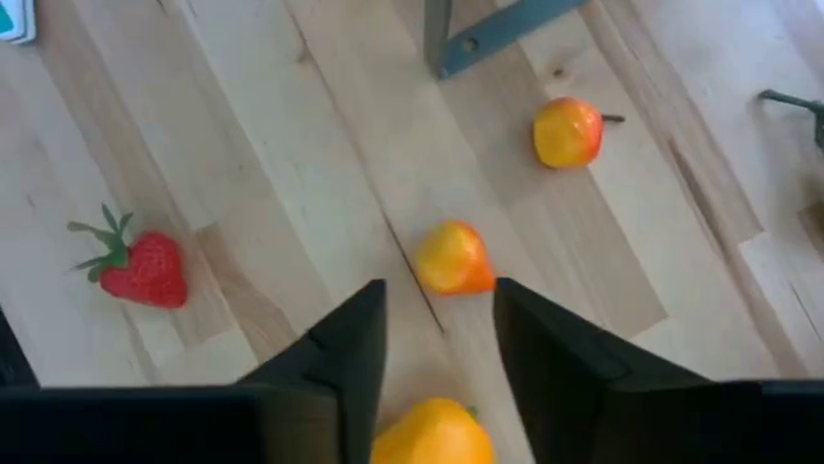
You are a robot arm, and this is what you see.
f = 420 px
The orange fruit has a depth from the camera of 161 millimeters.
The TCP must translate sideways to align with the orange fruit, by 2 millimeters to the left.
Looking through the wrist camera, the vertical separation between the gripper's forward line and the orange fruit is 74 millimeters down.
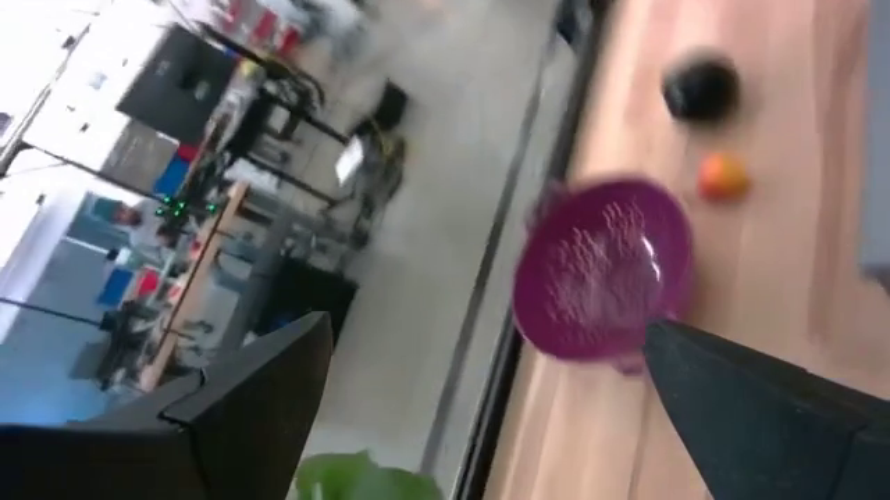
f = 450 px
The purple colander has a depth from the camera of 375 millimeters.
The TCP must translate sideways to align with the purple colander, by 120 millimeters to the right.
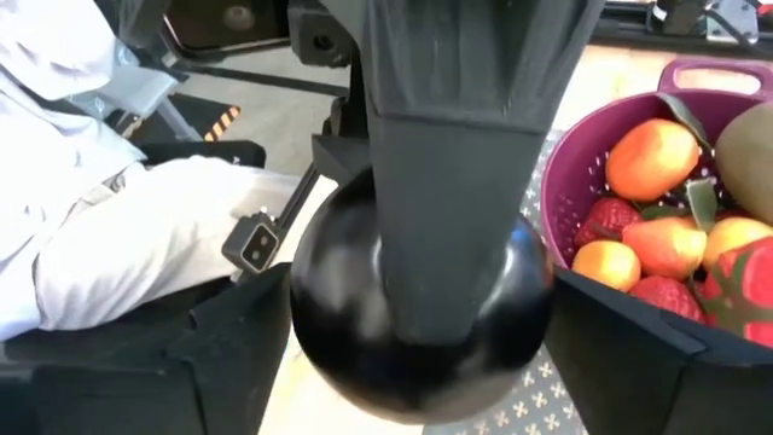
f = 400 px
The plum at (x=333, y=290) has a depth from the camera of 83 millimeters.
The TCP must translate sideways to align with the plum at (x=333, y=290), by 21 millimeters to the left.
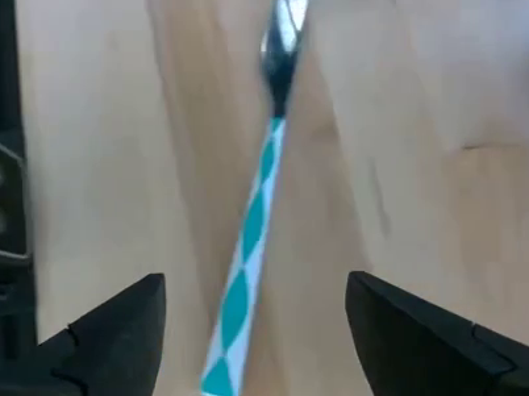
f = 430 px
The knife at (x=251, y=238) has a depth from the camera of 175 millimeters.
